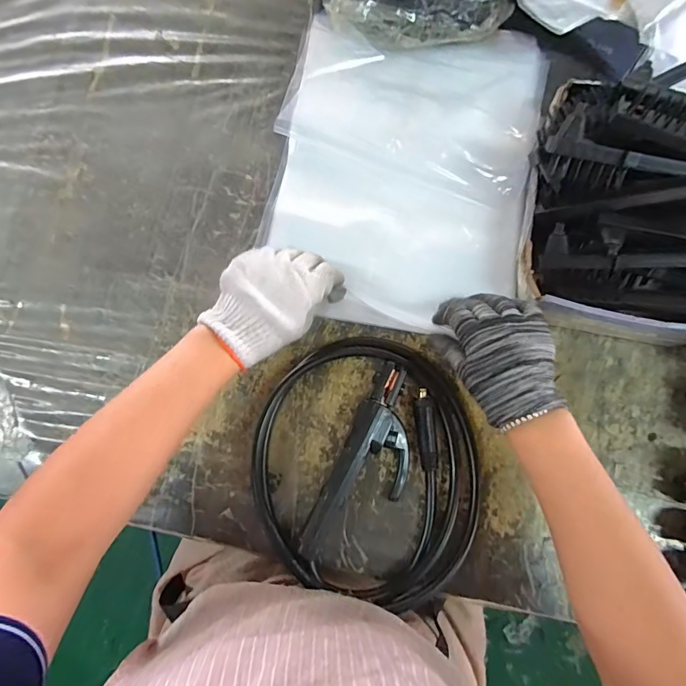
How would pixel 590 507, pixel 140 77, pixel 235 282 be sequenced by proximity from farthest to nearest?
pixel 140 77
pixel 235 282
pixel 590 507

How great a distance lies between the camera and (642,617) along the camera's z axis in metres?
0.269

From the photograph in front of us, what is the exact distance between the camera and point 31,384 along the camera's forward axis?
17.87 inches

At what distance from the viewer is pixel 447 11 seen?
0.477 meters

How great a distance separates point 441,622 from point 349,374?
0.287 meters

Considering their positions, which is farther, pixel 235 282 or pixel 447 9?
pixel 447 9

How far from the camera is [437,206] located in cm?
46.3

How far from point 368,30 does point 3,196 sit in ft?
1.515

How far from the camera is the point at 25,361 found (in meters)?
0.462

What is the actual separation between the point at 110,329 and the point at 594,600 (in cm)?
49.7

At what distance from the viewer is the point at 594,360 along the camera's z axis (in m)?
0.452

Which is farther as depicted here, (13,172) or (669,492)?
(13,172)

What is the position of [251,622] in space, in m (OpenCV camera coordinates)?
(-0.059, 0.182, 0.280)

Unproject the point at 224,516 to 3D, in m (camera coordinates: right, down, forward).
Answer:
(-0.117, 0.172, 0.426)

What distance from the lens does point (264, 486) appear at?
1.392 feet

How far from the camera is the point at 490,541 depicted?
41.8 cm

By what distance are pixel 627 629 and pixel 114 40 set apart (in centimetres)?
78.7

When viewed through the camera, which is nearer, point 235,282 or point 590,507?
point 590,507

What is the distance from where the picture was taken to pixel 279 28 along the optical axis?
1.799 feet

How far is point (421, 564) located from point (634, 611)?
17.6cm

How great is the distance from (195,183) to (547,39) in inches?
18.06

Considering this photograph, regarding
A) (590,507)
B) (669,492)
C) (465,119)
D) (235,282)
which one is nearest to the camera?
(590,507)

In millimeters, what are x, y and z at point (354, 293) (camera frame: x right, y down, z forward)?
(12, -53, 457)
